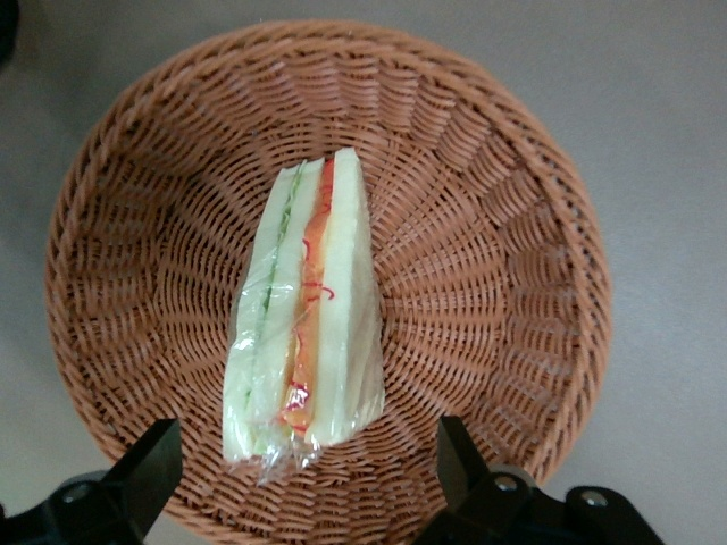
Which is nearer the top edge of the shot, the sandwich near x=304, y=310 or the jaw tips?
The sandwich near x=304, y=310 is closer to the top edge than the jaw tips.
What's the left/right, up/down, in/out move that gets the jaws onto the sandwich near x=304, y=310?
Head 1.3 cm to the left, 3.6 cm up and 2.2 cm forward.
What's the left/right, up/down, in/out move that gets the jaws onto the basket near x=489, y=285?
Head 8.3 cm to the right, 3.3 cm up and 9.6 cm forward.
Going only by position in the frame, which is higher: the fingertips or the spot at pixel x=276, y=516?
In the frame, the fingertips appear higher than the spot at pixel x=276, y=516.
